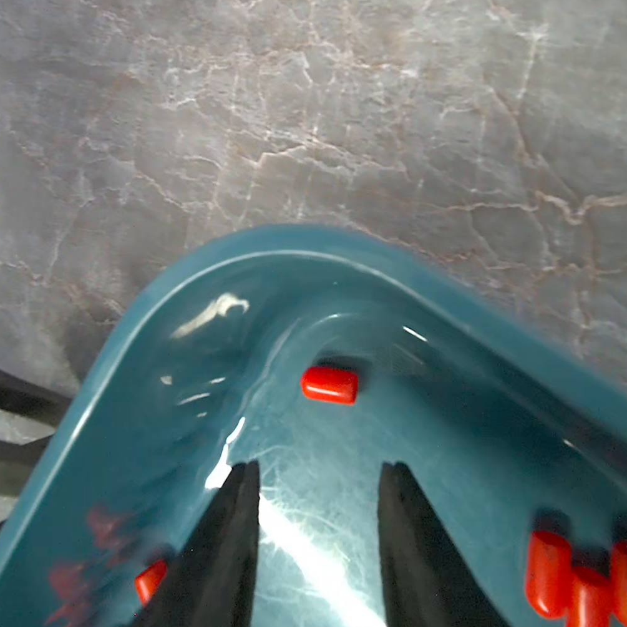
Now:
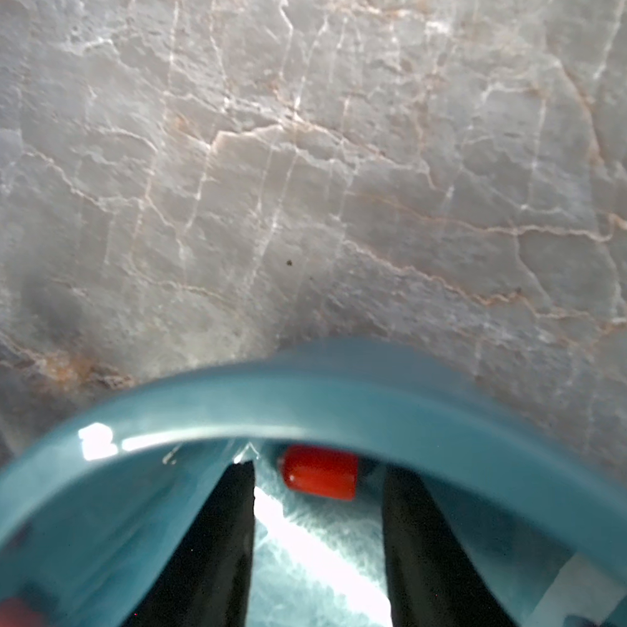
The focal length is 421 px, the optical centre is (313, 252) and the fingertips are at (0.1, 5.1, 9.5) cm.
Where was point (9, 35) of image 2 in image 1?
[129, 101]
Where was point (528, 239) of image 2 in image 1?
[478, 213]
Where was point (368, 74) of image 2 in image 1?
[362, 107]
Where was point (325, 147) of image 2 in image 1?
[334, 158]
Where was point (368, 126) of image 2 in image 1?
[363, 142]
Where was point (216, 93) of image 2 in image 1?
[261, 128]
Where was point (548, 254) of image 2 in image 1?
[492, 223]
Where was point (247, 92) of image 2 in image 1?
[282, 126]
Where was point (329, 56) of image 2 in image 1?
[336, 98]
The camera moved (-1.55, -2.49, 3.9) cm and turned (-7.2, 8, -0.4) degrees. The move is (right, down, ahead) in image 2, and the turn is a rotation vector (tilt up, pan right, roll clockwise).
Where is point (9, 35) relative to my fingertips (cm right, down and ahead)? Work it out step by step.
Same point in image 1: (129, 101)
Lens distortion: small
Without the rotation = (129, 101) rotated by (7.2, -8, 0.4) degrees = (41, 21)
Shift in x = 41 − 9 = 32 px
Pixels from centre = 41 − 313 = -272 px
Depth = (focal length × move right − pixels from centre × move ahead) / shift = (421 × (-1.55) − (-272) × 3.9) / 32 = (-652.55 − (-1060.8)) / 32 = 408.25 / 32 = 12.8 cm
Right of the camera ≈ -9.3 cm
Down from the camera ≈ -6.1 cm
From the fingertips = (right, down, depth) − fingertips = (-9.3, -6.1, 12.8) − (0.1, 5.1, 9.5) = (-9.4, -11.2, 3.3) cm
Between the fingers? no
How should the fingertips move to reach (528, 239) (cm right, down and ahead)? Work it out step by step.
Same point in image 1: (478, 213)
Lens distortion: small
Without the rotation = (478, 213) rotated by (7.2, -8, 0.4) degrees = (416, 162)
Shift in x = 416 − 528 = -112 px
Pixels from centre = 416 − 313 = 103 px
Depth = (focal length × move right − pixels from centre × move ahead) / shift = (421 × (-1.55) − 103 × 3.9) / (-112) = (-652.55 − 401.7) / (-112) = -1054.25 / (-112) = 9.4 cm
Right of the camera = (x − centre x) × depth / focal length = (528 − 313) × 9.4 / 421 = 4.8 cm
Down from the camera = (y − centre y) × depth / focal length = (239 − 252) × 9.4 / 421 = -0.3 cm
From the fingertips = (right, down, depth) − fingertips = (4.8, -0.3, 9.4) − (0.1, 5.1, 9.5) = (4.7, -5.4, -0.1) cm
Between the fingers? no
